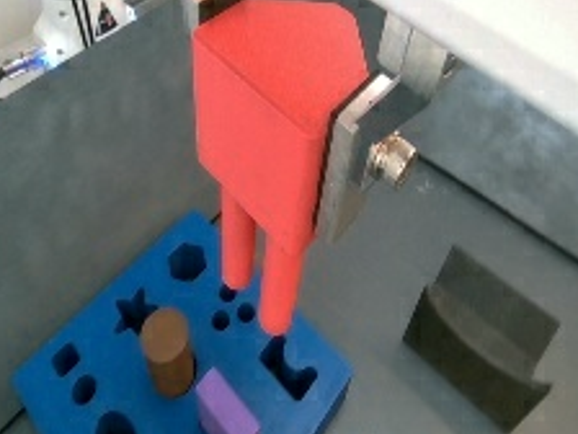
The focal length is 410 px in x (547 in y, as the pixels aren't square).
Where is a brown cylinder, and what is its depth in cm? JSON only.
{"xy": [163, 334], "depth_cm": 34.1}
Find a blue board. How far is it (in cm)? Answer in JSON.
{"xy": [96, 417], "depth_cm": 35.7}
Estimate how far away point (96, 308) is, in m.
0.414
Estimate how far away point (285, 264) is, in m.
0.166
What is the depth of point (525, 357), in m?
0.435
